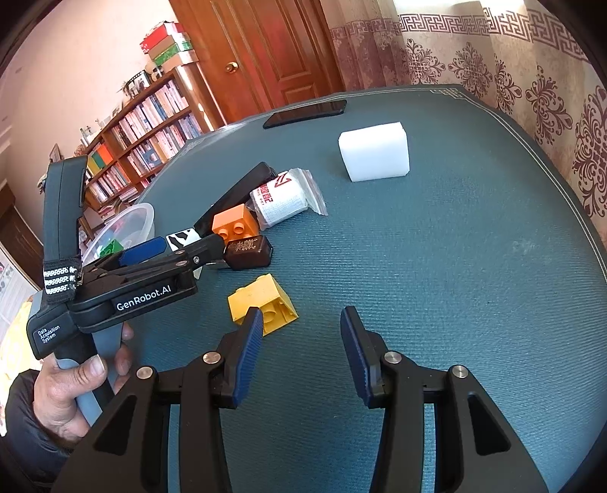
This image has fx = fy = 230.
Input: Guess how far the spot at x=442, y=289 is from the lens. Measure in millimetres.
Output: 124 millimetres or so.
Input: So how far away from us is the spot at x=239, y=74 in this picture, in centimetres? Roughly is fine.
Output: Approximately 99 centimetres.
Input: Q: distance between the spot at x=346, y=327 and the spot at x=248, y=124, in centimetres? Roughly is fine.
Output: Best guess: 53 centimetres.
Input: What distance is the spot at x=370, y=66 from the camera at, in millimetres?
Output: 533 millimetres or so.
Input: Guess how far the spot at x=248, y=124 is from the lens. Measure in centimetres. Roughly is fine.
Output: Around 48 centimetres.
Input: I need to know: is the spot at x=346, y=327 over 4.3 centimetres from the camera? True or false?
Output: true
